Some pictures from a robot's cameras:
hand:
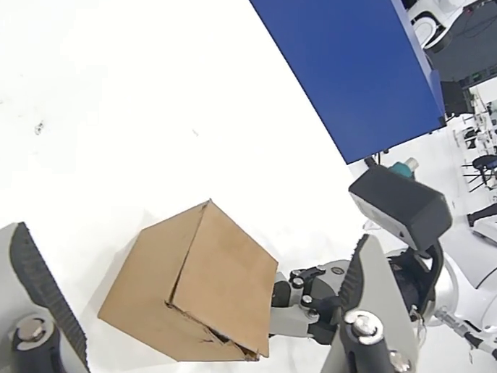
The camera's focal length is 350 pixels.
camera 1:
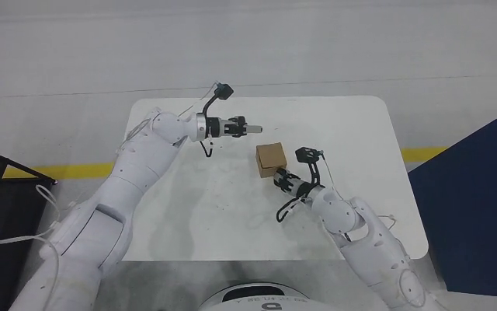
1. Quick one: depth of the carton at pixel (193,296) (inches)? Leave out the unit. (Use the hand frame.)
7.9
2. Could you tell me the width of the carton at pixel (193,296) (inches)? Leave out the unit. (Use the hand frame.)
4.6
